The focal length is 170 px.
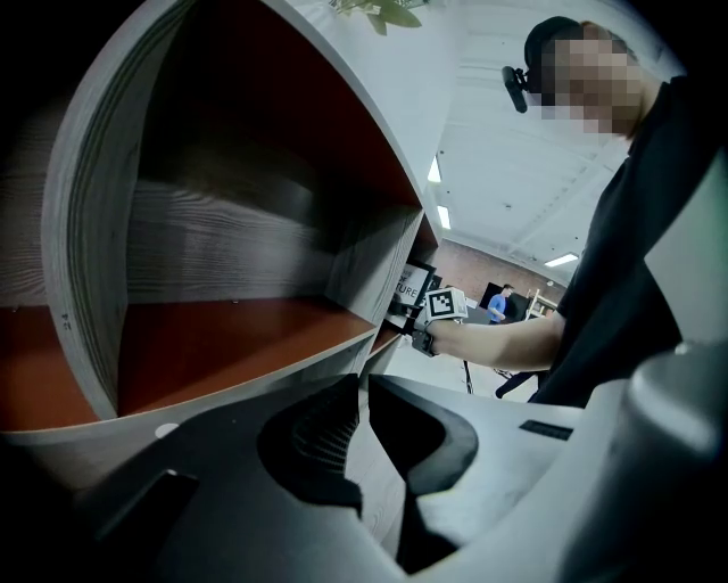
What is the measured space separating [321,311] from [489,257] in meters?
5.016

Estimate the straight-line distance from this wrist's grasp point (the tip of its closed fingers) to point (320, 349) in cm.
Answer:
8.2

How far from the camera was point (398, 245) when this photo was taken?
0.864ft

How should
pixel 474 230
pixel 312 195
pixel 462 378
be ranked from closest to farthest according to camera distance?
pixel 312 195, pixel 462 378, pixel 474 230

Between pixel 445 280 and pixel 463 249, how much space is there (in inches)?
38.37

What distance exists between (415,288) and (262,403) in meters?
0.446

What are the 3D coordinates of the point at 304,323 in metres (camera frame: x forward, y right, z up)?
(0.207, -0.075, -0.041)

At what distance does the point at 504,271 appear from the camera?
12.158 feet

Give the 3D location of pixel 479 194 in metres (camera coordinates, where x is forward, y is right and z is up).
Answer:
(2.430, 2.001, 1.695)

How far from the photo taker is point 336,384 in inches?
3.72

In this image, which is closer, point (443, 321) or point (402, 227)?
point (402, 227)

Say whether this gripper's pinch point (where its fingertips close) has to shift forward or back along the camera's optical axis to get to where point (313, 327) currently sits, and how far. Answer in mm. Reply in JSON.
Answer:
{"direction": "forward", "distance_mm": 99}

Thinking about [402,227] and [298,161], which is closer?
[298,161]

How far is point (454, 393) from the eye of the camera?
0.249 ft

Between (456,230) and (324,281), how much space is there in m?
4.847

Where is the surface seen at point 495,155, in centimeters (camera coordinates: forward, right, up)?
(147.5, 161.2, 167.7)

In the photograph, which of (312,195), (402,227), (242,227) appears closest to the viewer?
(242,227)

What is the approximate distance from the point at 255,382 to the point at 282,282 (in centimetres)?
16.6

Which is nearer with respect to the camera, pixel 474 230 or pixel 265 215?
pixel 265 215

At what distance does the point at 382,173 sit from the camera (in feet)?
0.585

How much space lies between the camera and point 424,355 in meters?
2.662

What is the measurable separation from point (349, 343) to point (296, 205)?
0.201 m

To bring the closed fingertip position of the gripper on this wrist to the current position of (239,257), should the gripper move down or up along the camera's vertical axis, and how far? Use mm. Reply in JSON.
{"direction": "up", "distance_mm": 94}

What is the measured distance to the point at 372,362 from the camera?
579 mm

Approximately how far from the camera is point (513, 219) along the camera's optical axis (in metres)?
2.548

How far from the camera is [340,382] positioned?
0.097m

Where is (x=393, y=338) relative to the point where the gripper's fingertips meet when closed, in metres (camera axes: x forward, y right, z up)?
(0.315, 0.065, -0.067)
